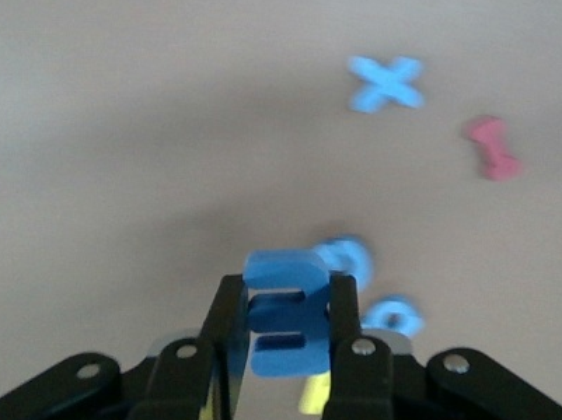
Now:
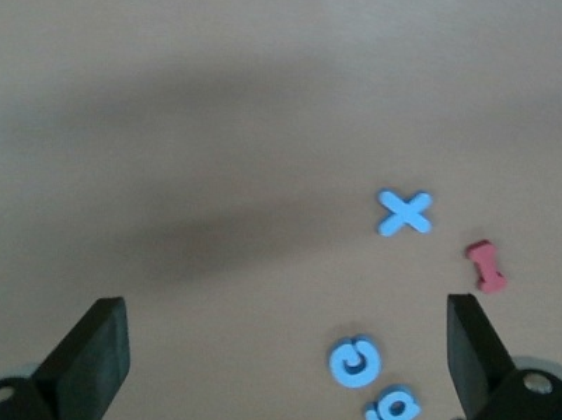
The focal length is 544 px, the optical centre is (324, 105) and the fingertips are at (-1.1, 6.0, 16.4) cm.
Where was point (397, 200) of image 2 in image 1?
[376, 67]
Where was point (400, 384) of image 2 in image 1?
[396, 294]
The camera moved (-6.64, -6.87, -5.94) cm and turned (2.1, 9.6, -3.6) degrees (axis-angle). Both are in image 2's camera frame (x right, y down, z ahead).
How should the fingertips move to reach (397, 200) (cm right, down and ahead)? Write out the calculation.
Same point in image 1: (376, 67)
Lens distortion: small
Without the rotation = (376, 67) rotated by (-2.1, -9.6, 3.6) degrees = (286, 88)
Disparity in y = 88 - 200 = -112 px
Pixels from centre = 88 - 105 = -17 px
Depth = (focal length × move down - pixels from centre × move ahead) / disparity = (544 × (-6.87) - (-17) × (-5.94)) / (-112) = (-3737.28 - 100.98) / (-112) = -3838.26 / (-112) = 34.3 cm
Right of the camera = (x - centre x) × depth / focal length = (397 - 324) × 34.3 / 544 = 4.6 cm
Down from the camera = (y - centre y) × depth / focal length = (200 - 105) × 34.3 / 544 = 6.0 cm
Offset = (right, down, depth) - fingertips = (4.6, 6.0, 34.3) - (-1.1, 6.0, 16.4) = (5.7, 0.0, 17.9) cm
Between the fingers? no
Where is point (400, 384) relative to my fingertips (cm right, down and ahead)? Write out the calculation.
Same point in image 1: (396, 294)
Lens distortion: small
Without the rotation = (396, 294) rotated by (-2.1, -9.6, 3.6) degrees = (292, 317)
Disparity in x = 292 - 400 = -108 px
Pixels from centre = 292 - 324 = -32 px
Depth = (focal length × move right - pixels from centre × move ahead) / disparity = (544 × (-6.64) - (-32) × (-5.94)) / (-108) = (-3612.16 - 190.08) / (-108) = -3802.24 / (-108) = 35.2 cm
Right of the camera = (x - centre x) × depth / focal length = (400 - 324) × 35.2 / 544 = 4.9 cm
Down from the camera = (y - centre y) × depth / focal length = (384 - 105) × 35.2 / 544 = 18.1 cm
Offset = (right, down, depth) - fingertips = (4.9, 18.1, 35.2) - (-1.1, 6.0, 16.4) = (6.0, 12.1, 18.8) cm
Between the fingers? no
